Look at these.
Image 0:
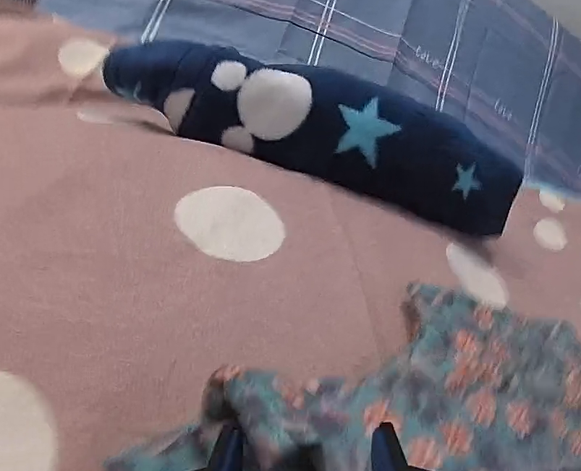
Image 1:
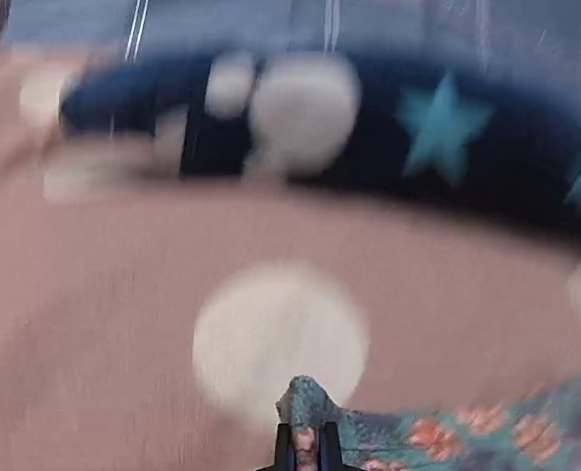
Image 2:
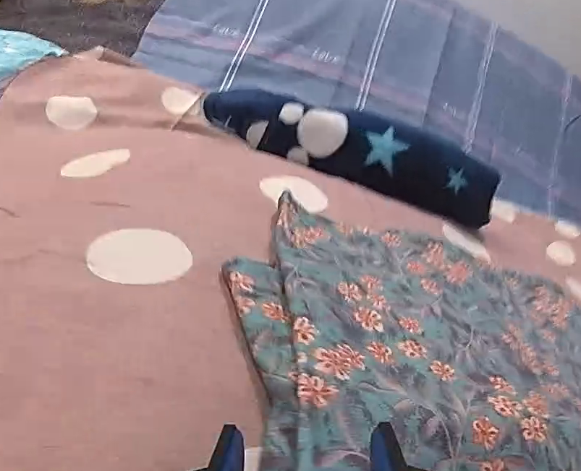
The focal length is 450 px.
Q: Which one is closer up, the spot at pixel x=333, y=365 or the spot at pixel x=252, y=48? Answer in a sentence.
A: The spot at pixel x=333, y=365 and the spot at pixel x=252, y=48 differ in depth, and the closer of them is the spot at pixel x=333, y=365.
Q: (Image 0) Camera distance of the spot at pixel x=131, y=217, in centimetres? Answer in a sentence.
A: The photo places the spot at pixel x=131, y=217 at a depth of 24.2cm.
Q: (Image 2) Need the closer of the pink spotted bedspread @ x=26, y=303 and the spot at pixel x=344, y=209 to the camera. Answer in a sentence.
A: Between the pink spotted bedspread @ x=26, y=303 and the spot at pixel x=344, y=209, the lens is nearest to the pink spotted bedspread @ x=26, y=303.
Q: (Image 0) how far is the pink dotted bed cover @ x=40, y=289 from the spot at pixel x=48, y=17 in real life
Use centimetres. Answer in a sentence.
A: A straight line from the spot at pixel x=48, y=17 to the pink dotted bed cover @ x=40, y=289 would be 49.7cm long.
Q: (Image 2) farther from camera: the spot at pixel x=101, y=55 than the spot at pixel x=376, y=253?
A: Yes
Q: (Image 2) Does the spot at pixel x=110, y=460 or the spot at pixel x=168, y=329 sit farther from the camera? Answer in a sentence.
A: Seen from the camera, of the spot at pixel x=110, y=460 and the spot at pixel x=168, y=329 the further one is the spot at pixel x=168, y=329.
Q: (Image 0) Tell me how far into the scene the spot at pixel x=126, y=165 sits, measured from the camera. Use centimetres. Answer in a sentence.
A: The spot at pixel x=126, y=165 sits 28.3cm from the camera.
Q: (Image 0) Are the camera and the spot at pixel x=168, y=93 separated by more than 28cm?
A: Yes
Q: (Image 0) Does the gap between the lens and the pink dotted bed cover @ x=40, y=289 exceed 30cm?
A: No
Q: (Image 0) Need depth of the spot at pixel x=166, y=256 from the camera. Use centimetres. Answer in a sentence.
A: The distance between the camera and the spot at pixel x=166, y=256 comes out to 22.5cm.
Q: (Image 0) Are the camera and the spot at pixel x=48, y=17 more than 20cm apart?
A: Yes
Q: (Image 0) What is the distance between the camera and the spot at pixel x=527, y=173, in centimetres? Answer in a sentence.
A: The camera is separated from the spot at pixel x=527, y=173 by 102.6cm.
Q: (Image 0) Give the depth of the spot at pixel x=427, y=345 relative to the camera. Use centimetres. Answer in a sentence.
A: The spot at pixel x=427, y=345 appears at a camera distance of 22.6cm.
